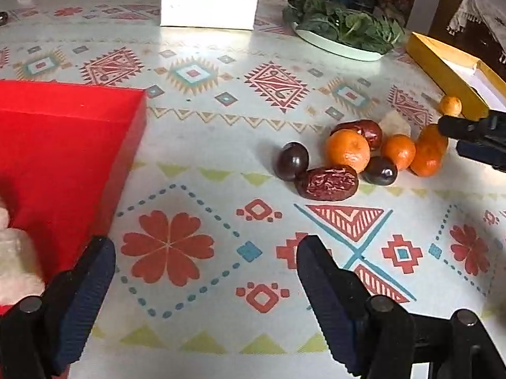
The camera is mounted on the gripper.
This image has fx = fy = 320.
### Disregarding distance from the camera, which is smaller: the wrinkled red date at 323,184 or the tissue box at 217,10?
the wrinkled red date

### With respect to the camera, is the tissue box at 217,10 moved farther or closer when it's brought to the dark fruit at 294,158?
closer

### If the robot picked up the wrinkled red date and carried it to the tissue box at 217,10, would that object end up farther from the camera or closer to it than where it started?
farther

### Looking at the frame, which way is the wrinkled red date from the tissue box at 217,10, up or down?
down

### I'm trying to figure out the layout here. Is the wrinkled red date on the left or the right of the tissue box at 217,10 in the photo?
right

